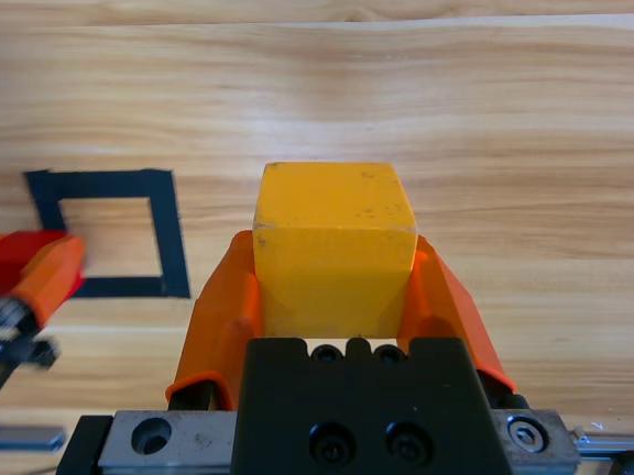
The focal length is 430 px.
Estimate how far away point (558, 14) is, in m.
0.237
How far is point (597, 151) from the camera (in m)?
0.270
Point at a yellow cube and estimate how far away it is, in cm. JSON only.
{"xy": [335, 228], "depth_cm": 11.2}
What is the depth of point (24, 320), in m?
0.226
